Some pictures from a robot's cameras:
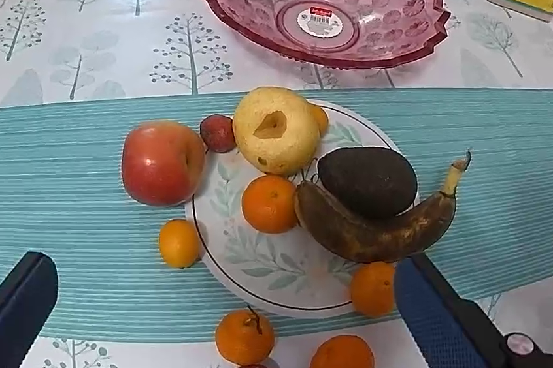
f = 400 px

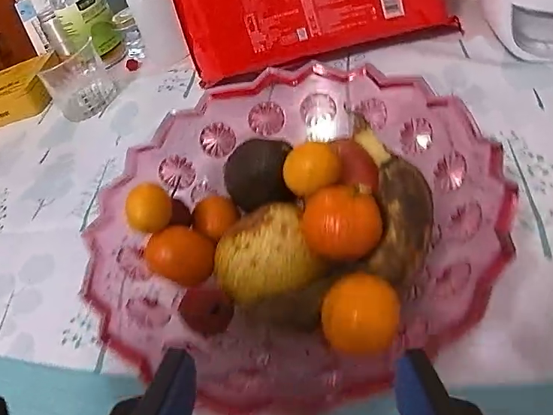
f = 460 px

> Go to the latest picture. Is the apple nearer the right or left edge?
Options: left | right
right
